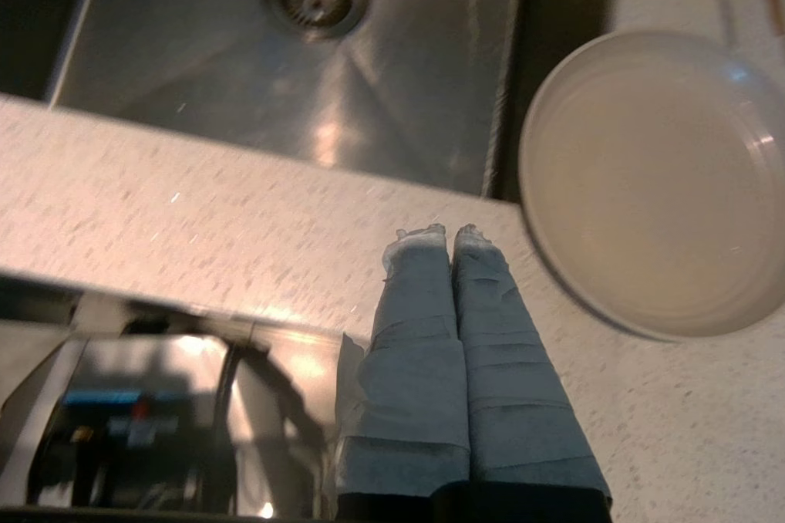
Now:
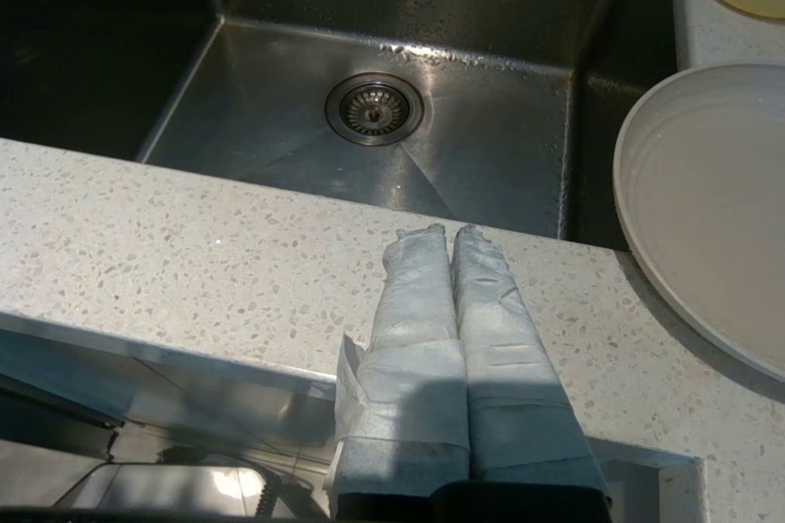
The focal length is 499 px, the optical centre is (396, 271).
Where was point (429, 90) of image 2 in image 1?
out of view
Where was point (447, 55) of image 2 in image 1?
out of view
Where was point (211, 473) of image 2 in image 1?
[177, 345]
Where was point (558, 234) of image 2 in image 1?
[491, 143]
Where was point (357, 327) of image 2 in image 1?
[303, 274]
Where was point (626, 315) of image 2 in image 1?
[520, 265]
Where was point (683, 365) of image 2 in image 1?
[558, 304]
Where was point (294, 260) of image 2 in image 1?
[246, 216]
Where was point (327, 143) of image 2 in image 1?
[267, 36]
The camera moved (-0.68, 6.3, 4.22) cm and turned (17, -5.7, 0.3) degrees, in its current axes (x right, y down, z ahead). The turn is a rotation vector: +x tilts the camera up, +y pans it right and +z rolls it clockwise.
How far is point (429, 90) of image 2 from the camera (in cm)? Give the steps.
Match in image 1: out of view, so can't triangulate
Depth ≈ 62.4 cm
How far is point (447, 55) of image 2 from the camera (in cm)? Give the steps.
Match in image 1: out of view, so can't triangulate
Depth ≈ 64.6 cm
